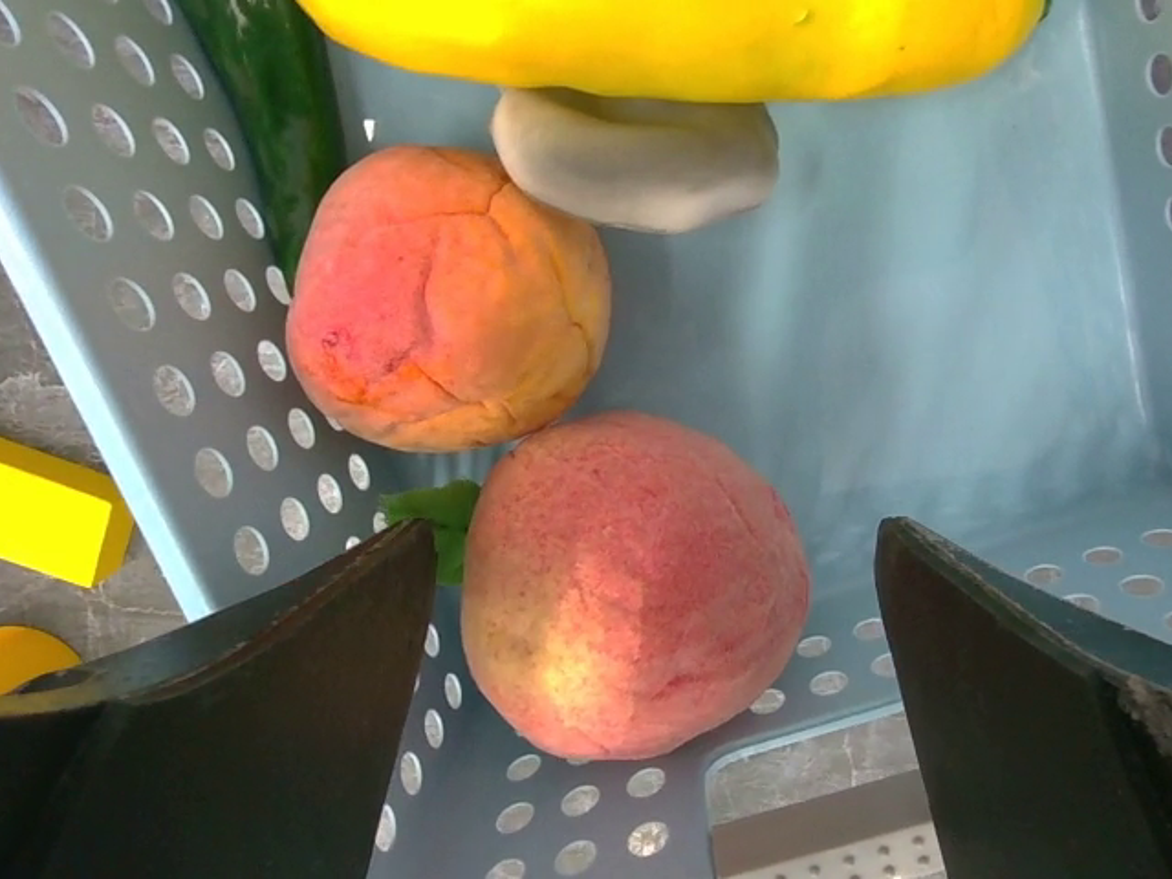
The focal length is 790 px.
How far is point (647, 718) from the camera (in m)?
0.15
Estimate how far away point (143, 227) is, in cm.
13.2
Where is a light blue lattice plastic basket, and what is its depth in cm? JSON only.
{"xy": [1057, 330], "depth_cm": 20.0}
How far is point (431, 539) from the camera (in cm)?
14.6
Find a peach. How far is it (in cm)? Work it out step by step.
Location: (453, 282)
Edges: (296, 273), (607, 335)
Span in the image = √((607 - 296)² + (335 - 273)²) = 317 px
Real span ≈ 5.7 cm
Distance from the camera = focal length · real span / span in the image = 790 · 5.7 / 317 = 14.2 cm
